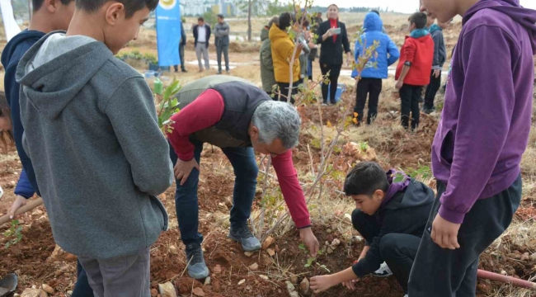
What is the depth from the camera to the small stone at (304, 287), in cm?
247.5
